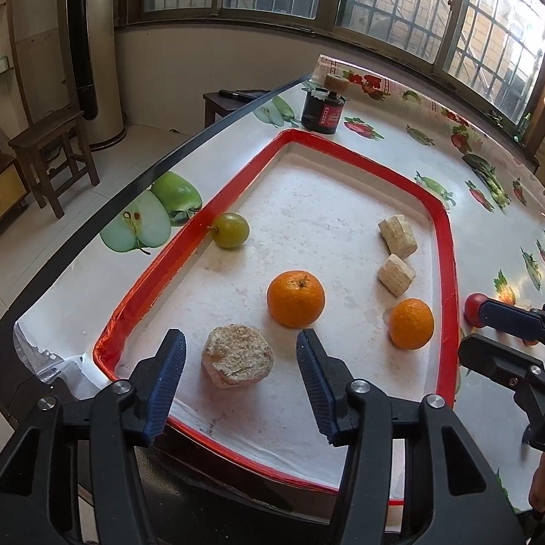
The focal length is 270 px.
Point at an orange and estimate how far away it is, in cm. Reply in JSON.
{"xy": [295, 297], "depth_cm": 14.9}
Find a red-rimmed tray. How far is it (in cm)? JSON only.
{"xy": [302, 159], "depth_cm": 29.1}
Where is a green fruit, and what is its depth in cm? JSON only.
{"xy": [178, 196], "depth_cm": 21.6}
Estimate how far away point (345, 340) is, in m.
0.17
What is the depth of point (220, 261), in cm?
19.3
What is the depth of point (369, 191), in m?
0.27
